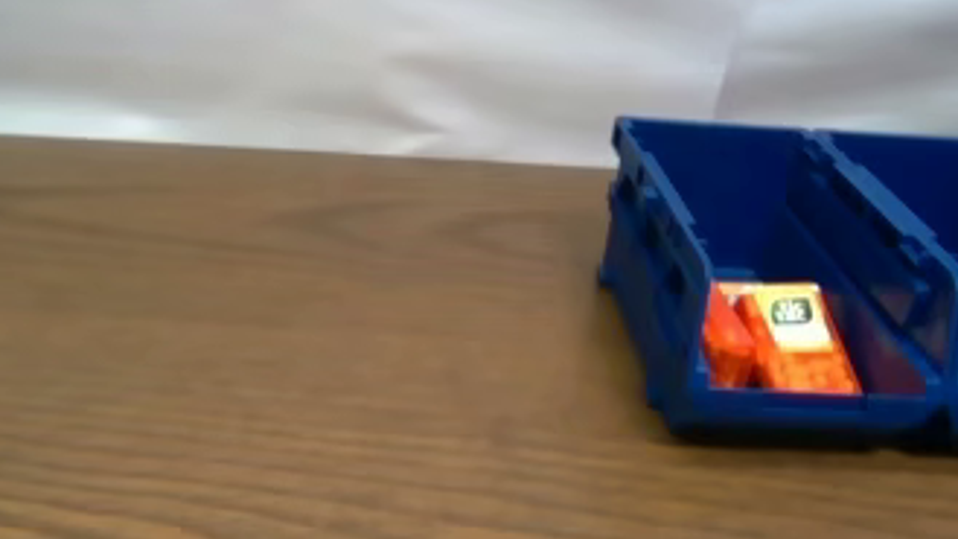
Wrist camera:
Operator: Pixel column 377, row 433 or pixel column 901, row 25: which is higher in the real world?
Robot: Pixel column 901, row 25.
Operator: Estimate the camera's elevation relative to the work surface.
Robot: 0.247 m.
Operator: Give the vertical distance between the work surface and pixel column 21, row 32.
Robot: 0.068 m.
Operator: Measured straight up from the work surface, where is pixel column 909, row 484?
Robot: 0.000 m.
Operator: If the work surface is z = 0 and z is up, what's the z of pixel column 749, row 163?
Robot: 0.062 m.
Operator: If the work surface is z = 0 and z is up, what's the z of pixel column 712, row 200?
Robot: 0.041 m.
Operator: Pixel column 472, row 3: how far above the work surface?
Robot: 0.101 m.
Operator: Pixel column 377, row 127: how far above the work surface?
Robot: 0.019 m.
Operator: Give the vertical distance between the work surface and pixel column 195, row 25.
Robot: 0.078 m.
